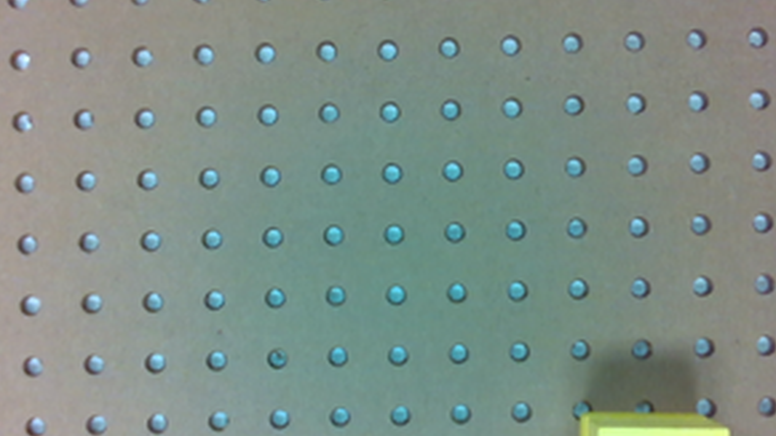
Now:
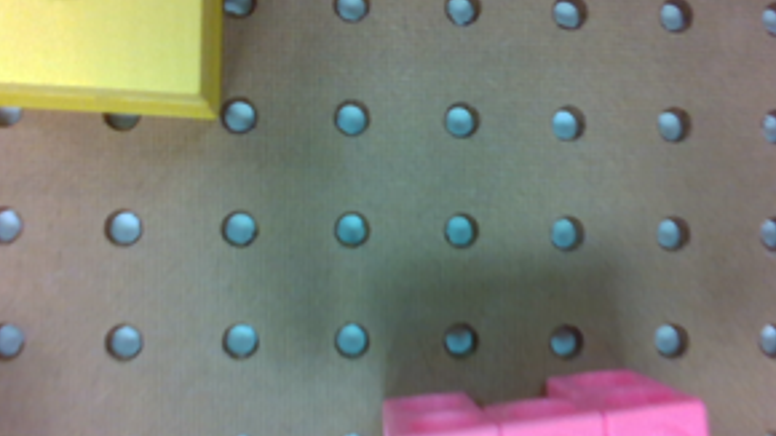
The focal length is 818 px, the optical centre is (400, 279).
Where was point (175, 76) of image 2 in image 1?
out of view
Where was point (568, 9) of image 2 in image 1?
out of view
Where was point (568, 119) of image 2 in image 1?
out of view
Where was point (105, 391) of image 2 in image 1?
out of view
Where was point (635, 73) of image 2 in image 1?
out of view
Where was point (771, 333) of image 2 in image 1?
out of view
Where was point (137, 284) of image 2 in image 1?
out of view
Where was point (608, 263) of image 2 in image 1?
out of view
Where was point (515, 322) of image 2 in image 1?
out of view
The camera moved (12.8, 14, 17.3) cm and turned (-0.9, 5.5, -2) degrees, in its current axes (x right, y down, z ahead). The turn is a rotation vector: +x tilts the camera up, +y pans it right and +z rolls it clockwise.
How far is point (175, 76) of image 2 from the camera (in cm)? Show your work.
Match in image 1: out of view, so can't triangulate
Estimated depth ≈ 15.5 cm
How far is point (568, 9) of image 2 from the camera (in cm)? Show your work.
Match in image 1: out of view, so can't triangulate
Estimated depth ≈ 19.4 cm
